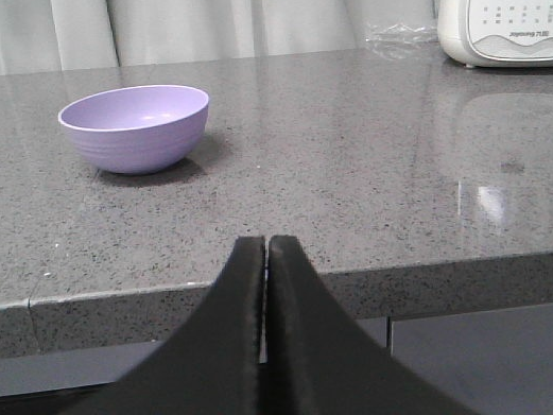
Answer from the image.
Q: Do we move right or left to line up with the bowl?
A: left
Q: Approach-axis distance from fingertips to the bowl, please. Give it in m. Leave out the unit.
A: 0.297
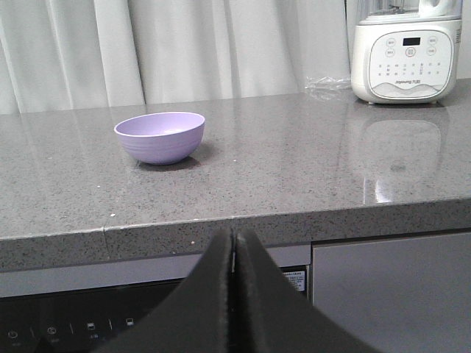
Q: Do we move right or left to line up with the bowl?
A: left
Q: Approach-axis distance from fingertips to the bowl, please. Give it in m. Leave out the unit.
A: 0.369
